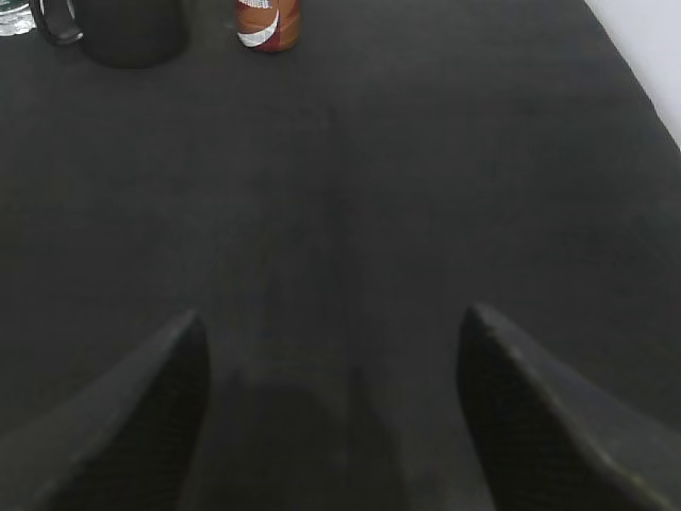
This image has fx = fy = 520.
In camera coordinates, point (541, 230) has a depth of 33.1 centimetres.
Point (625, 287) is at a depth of 30.4 centimetres.
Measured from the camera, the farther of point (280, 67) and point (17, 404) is point (280, 67).
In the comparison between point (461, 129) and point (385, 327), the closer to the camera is point (385, 327).
